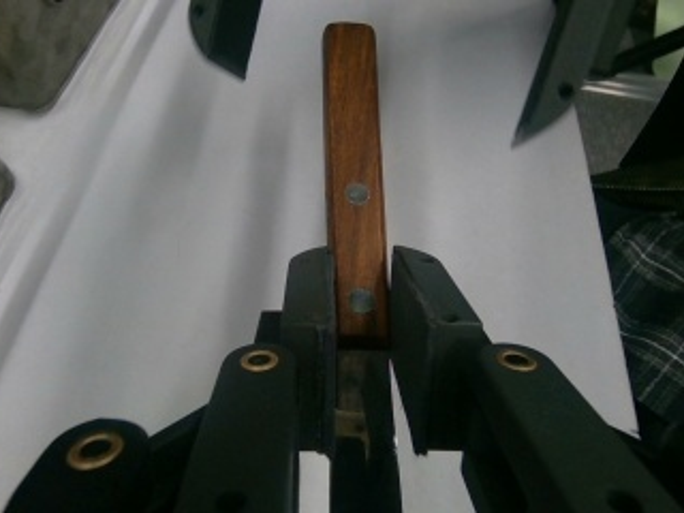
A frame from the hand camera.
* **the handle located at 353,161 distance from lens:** 10.6cm.
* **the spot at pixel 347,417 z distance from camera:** 8.7cm.
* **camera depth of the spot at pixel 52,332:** 17.0cm.
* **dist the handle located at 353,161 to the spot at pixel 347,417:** 5.5cm.
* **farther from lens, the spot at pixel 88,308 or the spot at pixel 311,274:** The spot at pixel 88,308.
